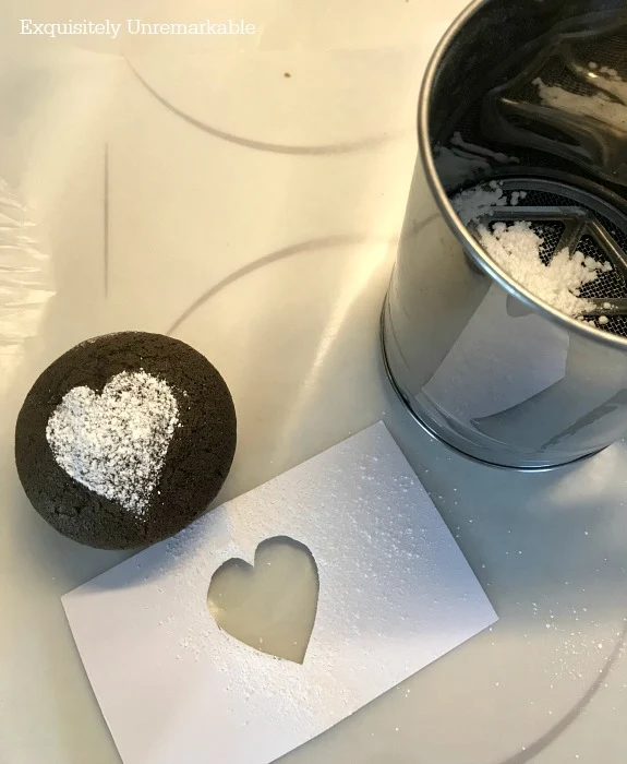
Am I right that the chocolate cupcake seen at (x=124, y=439) is wider than 4cm? Yes or no? Yes.
